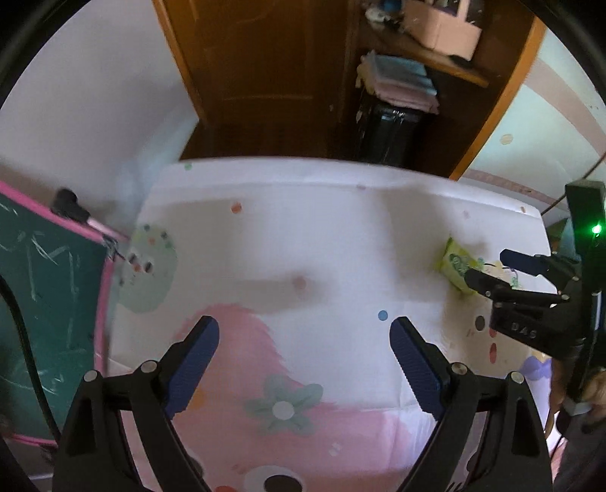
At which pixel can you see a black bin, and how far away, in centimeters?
(390, 132), 81.7 cm
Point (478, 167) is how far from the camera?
roughly 62.5 cm
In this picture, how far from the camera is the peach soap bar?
I can't answer that: there isn't a peach soap bar in the photo.
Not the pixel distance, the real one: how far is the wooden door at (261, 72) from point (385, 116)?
roughly 67.0 cm
